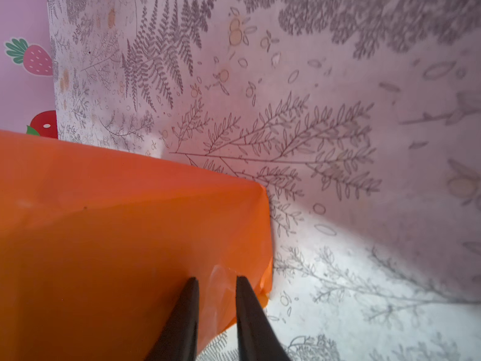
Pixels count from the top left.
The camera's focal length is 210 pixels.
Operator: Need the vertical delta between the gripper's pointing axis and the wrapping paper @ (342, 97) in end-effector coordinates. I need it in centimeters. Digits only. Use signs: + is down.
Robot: -7.3
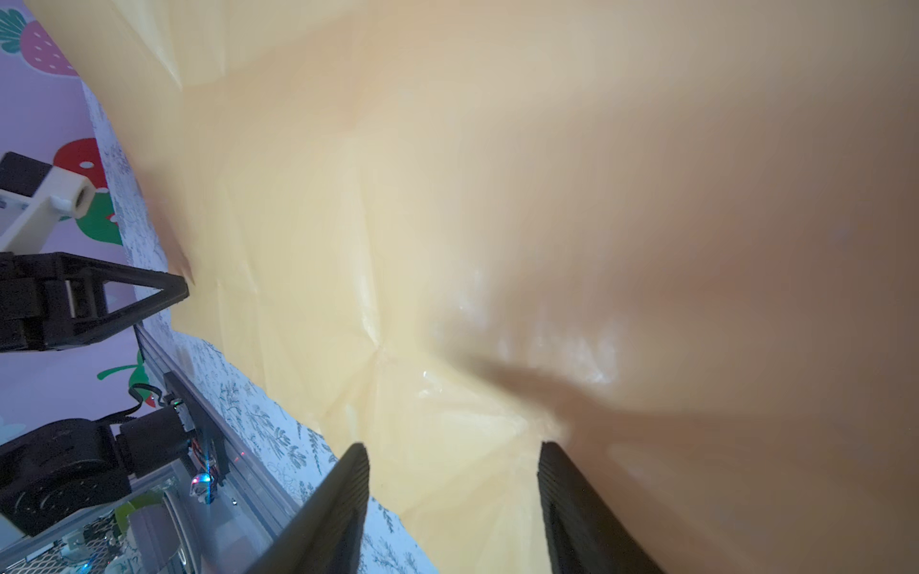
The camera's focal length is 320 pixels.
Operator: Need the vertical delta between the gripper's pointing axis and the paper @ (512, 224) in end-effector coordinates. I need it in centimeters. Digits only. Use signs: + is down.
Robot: -6.0
